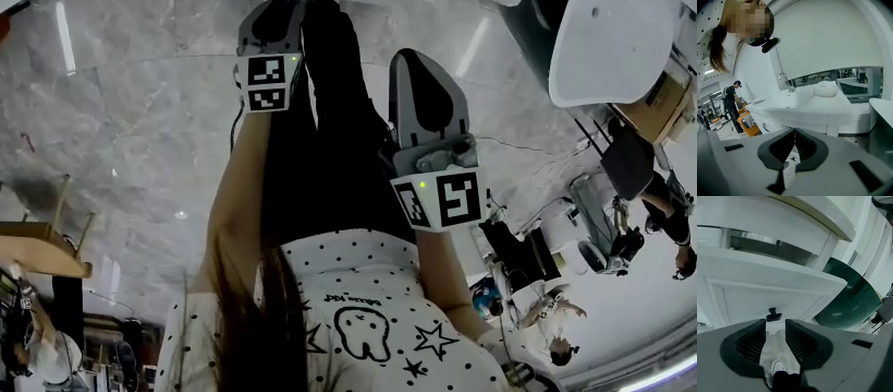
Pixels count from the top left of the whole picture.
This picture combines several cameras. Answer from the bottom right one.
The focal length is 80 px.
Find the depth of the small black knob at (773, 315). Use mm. 152 mm or so.
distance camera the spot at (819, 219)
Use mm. Around 148 mm.
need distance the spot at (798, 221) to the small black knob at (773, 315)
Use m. Looks like 0.224 m.
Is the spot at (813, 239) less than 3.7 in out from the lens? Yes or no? no
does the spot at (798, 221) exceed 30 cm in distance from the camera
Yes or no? no
